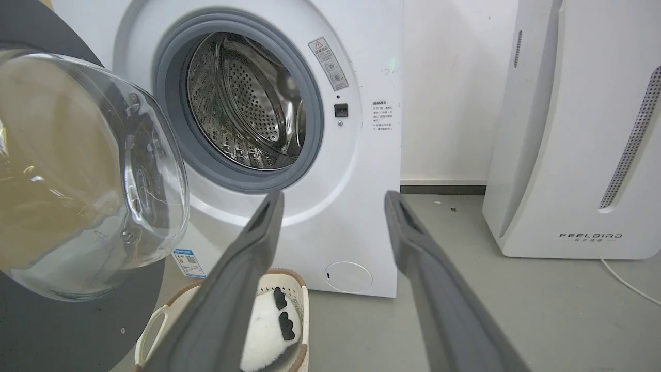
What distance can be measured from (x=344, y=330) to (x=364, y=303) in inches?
3.34

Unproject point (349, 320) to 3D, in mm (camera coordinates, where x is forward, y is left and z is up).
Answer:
(607, -50, -333)

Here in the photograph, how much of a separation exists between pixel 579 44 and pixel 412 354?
663 mm

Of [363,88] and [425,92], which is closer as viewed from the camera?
[363,88]

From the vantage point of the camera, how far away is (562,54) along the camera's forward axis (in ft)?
1.416

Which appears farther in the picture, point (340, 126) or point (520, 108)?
point (520, 108)

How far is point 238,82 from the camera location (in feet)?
2.552

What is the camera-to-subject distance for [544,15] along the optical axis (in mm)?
457

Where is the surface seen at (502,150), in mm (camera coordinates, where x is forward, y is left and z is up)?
(682, -473, 88)

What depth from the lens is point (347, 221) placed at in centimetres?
51.7

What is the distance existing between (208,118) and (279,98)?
0.826 feet

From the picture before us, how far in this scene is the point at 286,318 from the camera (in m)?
0.501

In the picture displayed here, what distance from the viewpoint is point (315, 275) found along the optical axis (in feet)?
2.036

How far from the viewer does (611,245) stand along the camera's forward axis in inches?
23.80

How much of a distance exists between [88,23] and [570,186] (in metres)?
1.014

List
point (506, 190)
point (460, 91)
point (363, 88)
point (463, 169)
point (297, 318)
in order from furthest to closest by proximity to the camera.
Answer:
point (463, 169), point (460, 91), point (506, 190), point (297, 318), point (363, 88)

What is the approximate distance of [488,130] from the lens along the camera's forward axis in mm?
847

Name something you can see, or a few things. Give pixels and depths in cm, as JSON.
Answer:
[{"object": "white FEELBIRD appliance", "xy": [578, 129], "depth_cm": 48.1}, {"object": "machine", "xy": [357, 170], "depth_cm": 45.4}]
